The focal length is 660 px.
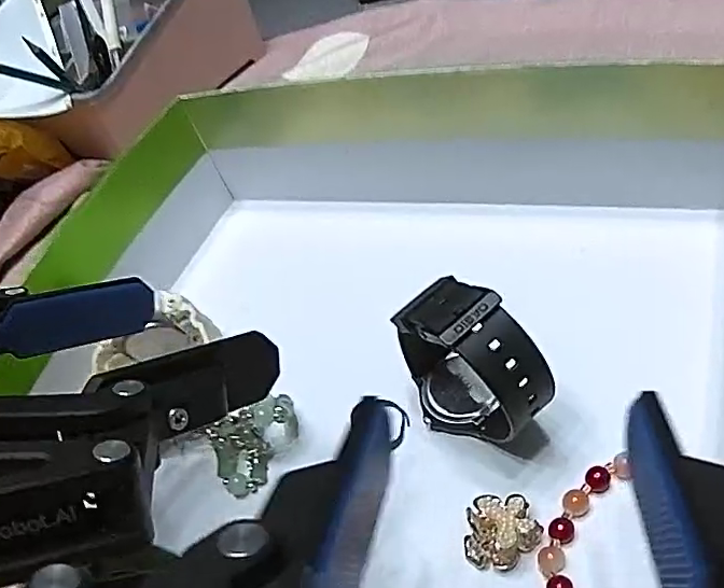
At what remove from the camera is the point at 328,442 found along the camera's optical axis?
9.55 inches

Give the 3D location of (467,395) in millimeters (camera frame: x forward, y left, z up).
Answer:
(225, -35, -35)

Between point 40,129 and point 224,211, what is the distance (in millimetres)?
229

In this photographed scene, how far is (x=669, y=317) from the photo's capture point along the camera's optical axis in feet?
0.731

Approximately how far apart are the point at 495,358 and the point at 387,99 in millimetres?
145

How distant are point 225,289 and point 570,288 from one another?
6.55 inches

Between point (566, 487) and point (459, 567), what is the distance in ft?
0.138

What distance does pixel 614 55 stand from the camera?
0.354 m

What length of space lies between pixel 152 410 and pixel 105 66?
0.387 meters

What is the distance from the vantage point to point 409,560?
199mm

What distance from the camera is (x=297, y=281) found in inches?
12.15

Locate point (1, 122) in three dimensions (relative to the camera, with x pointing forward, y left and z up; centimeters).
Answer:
(45.0, 28.8, 12.2)

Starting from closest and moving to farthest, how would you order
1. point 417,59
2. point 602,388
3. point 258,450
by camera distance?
1. point 602,388
2. point 258,450
3. point 417,59

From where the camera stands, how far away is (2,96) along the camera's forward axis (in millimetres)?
417

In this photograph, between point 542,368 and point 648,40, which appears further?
point 648,40

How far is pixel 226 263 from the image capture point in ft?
1.111

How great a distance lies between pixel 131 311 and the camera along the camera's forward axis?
0.714ft

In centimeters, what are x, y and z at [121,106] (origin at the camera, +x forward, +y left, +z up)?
(43.9, 17.7, 12.7)

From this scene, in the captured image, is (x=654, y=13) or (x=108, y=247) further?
(x=654, y=13)

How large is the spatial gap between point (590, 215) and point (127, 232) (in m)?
0.217

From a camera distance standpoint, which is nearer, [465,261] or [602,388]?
[602,388]

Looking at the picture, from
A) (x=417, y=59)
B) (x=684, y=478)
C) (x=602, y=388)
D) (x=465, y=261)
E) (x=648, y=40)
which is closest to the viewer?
(x=684, y=478)

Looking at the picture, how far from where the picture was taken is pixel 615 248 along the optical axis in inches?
10.00
